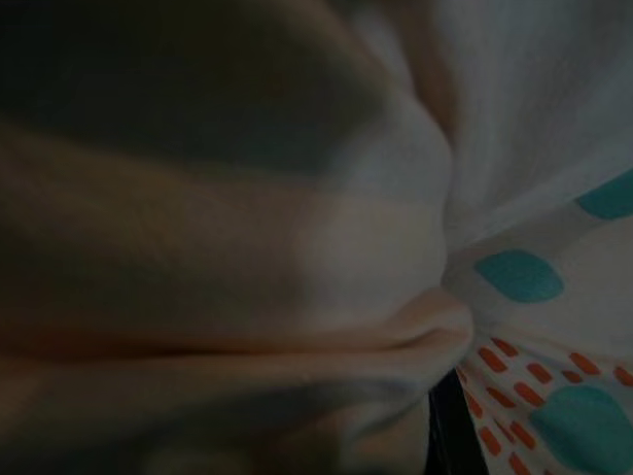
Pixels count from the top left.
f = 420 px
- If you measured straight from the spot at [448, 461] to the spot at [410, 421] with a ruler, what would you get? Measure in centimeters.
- 1.4 centimeters
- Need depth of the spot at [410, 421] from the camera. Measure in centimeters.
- 6.6 centimeters
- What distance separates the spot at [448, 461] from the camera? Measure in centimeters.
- 7.3 centimeters
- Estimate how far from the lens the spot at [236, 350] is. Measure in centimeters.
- 6.4 centimeters
